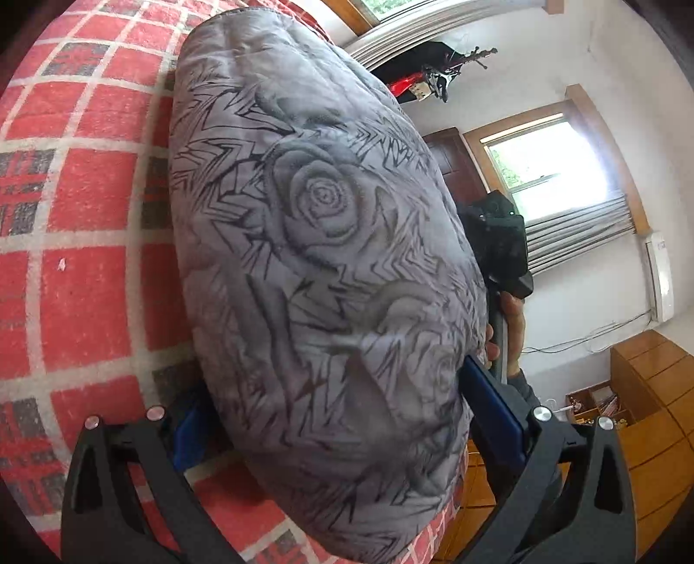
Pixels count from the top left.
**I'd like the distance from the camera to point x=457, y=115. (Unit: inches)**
About 84.0 inches

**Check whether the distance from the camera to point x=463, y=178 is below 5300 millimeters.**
Yes

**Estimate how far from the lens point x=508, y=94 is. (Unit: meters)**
About 1.833 meters

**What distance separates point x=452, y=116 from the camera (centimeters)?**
About 216.1 centimeters

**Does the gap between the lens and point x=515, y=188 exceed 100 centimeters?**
Yes

